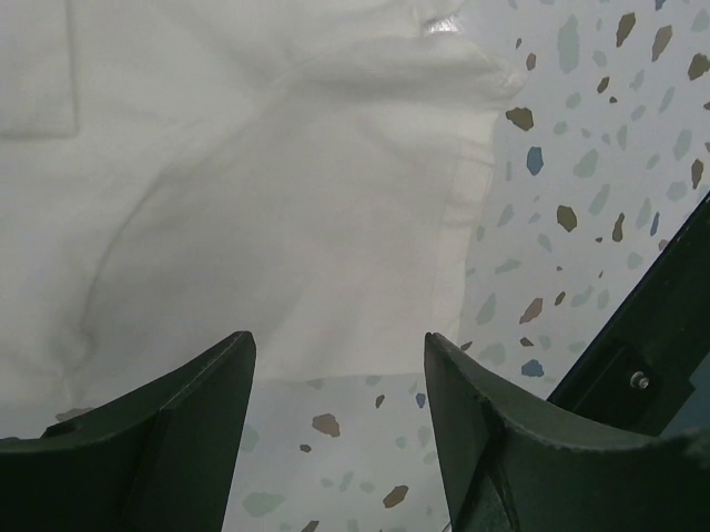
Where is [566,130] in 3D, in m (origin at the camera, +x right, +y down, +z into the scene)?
(0.117, -0.080, 0.246)

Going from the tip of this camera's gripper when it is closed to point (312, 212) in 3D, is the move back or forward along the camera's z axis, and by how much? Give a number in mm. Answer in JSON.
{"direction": "forward", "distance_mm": 58}

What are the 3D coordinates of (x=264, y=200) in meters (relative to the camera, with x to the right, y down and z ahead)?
(-0.045, -0.032, 0.197)

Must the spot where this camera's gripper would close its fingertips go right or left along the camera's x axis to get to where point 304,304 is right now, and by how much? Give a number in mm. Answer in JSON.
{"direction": "left", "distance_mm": 21}

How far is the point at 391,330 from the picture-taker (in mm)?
241

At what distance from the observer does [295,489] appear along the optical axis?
0.814 ft

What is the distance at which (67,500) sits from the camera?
54 mm

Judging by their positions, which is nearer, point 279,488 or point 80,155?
point 80,155

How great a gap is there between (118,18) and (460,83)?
151 millimetres

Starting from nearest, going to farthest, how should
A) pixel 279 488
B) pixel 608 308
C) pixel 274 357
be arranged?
pixel 274 357 < pixel 279 488 < pixel 608 308

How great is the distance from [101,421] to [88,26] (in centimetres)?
15.3

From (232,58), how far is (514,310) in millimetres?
208

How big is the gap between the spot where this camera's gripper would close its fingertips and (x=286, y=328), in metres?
0.08

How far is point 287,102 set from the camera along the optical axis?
18.9 cm

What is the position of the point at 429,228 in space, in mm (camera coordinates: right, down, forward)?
(36, -22, 232)

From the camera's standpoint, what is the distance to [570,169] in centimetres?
25.5

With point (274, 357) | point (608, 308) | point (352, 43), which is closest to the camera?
point (352, 43)

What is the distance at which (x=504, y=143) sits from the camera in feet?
0.77

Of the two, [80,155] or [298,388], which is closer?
[80,155]

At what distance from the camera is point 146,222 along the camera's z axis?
182 mm

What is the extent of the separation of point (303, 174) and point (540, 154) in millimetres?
138

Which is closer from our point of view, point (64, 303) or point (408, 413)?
point (64, 303)

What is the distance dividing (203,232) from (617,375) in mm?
306

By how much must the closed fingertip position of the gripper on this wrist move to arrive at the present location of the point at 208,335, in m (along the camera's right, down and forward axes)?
(-0.065, 0.007, 0.057)

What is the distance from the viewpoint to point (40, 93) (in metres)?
0.16

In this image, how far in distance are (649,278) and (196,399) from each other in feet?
1.05

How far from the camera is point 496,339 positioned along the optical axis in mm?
270
